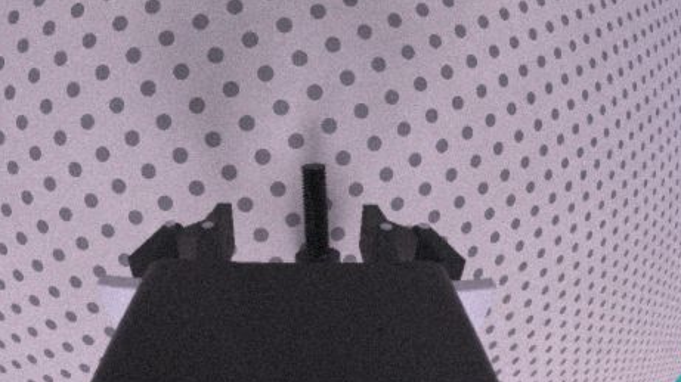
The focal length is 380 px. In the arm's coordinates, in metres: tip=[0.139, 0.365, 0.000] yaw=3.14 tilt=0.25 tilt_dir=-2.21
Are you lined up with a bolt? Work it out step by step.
Bolt: at (316, 217)
Where the gripper would land: (290, 210)
Offset right in the picture: about 0.010 m
Offset up in the picture: about 0.001 m
Picture right, in the arm's axes = (cos(yaw), sin(yaw)) = (cos(3.14), sin(3.14)) = (-1.000, 0.002)
Picture up, in the arm's axes = (-sin(yaw), cos(yaw)) = (-0.002, -1.000)
Move = offset right * picture right + offset up * picture up = 0.010 * (-1.000, 0.002) + 0.001 * (-0.002, -1.000) = (-0.010, -0.001) m
Target = tip + move = (0.139, 0.365) + (-0.010, -0.001) = (0.129, 0.364) m
Length of the move = sqrt((-0.010)^2 + (-0.001)^2) = 0.010 m
Lined up (within 0.02 m)? 0.010 < 0.02, so yes
